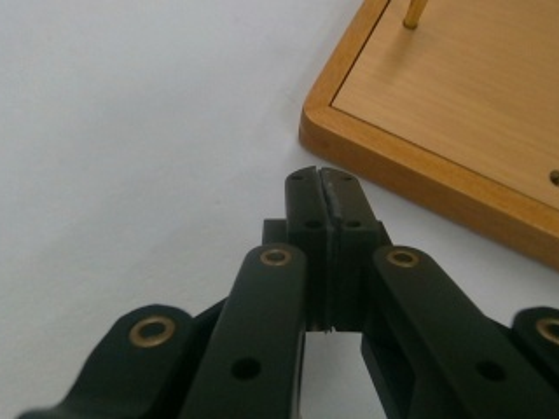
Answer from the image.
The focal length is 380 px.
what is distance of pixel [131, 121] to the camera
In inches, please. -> approximately 5.7 inches
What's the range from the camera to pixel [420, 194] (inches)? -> approximately 5.3 inches
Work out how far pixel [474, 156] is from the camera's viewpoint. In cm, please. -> approximately 13.4 centimeters
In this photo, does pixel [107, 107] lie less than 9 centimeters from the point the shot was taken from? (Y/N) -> N
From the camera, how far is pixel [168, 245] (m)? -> approximately 0.127 meters
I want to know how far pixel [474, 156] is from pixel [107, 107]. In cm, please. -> approximately 13.7 centimeters
